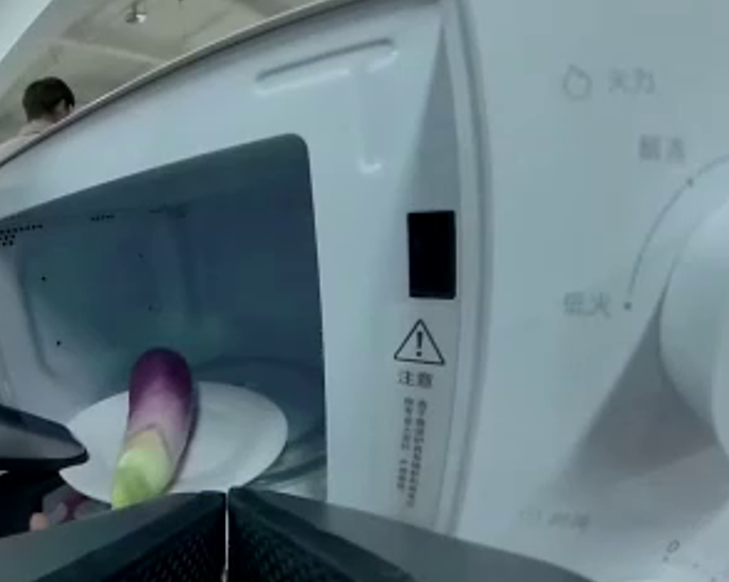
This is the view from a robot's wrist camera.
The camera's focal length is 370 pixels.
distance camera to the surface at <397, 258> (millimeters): 100
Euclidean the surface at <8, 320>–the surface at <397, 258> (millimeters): 311
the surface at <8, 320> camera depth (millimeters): 209
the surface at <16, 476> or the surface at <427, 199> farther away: surface at <16, 476>
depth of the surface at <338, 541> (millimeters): 77
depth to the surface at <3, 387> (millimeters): 205
